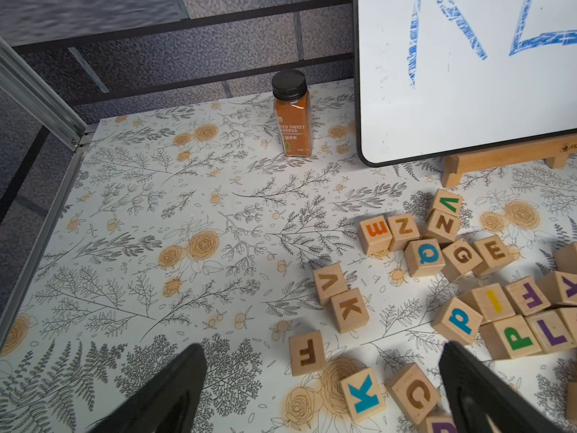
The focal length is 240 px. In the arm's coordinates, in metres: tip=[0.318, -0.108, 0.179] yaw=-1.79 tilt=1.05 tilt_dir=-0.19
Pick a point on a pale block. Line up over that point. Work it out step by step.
Pale block: at (358, 385)
Spot straight below the gripper: (327, 372)
Error right in the image ~ 0.026 m
Error up in the image ~ -0.010 m
Image right, in the arm's axes = (cos(yaw), sin(yaw)) = (cos(-1.79), sin(-1.79)) = (-0.217, -0.976)
Image up, in the arm's axes = (-sin(yaw), cos(yaw)) = (0.976, -0.217)
Move = error right * image right + error up * image up = 0.026 * (-0.217, -0.976) + (-0.010) * (0.976, -0.217) = (-0.015, -0.023) m
Target = tip + move = (0.318, -0.108) + (-0.015, -0.023) = (0.303, -0.131) m
Distance to move = sqrt((-0.015)**2 + (-0.023)**2) = 0.027 m
Lined up before the move (within 0.02 m)? 0.027 >= 0.02, so no
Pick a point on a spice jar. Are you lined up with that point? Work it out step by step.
Spice jar: at (293, 116)
Spot straight below the gripper: (327, 372)
Error right in the image ~ -0.038 m
Error up in the image ~ 0.262 m
Image right, in the arm's axes = (cos(yaw), sin(yaw)) = (cos(-1.79), sin(-1.79)) = (-0.217, -0.976)
Image up, in the arm's axes = (-sin(yaw), cos(yaw)) = (0.976, -0.217)
Move = error right * image right + error up * image up = -0.038 * (-0.217, -0.976) + 0.262 * (0.976, -0.217) = (0.264, -0.020) m
Target = tip + move = (0.318, -0.108) + (0.264, -0.020) = (0.582, -0.128) m
Distance to move = sqrt(0.264**2 + (-0.020)**2) = 0.265 m
Lined up (within 0.02 m)? 0.265 >= 0.02, so no
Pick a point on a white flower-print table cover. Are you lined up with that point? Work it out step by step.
White flower-print table cover: at (199, 224)
Spot straight below the gripper: (327, 372)
Error right in the image ~ -0.169 m
Error up in the image ~ 0.159 m
Image right, in the arm's axes = (cos(yaw), sin(yaw)) = (cos(-1.79), sin(-1.79)) = (-0.217, -0.976)
Image up, in the arm's axes = (-sin(yaw), cos(yaw)) = (0.976, -0.217)
Move = error right * image right + error up * image up = -0.169 * (-0.217, -0.976) + 0.159 * (0.976, -0.217) = (0.192, 0.130) m
Target = tip + move = (0.318, -0.108) + (0.192, 0.130) = (0.510, 0.022) m
Distance to move = sqrt(0.192**2 + 0.130**2) = 0.232 m
Lined up (within 0.02 m)? 0.232 >= 0.02, so no
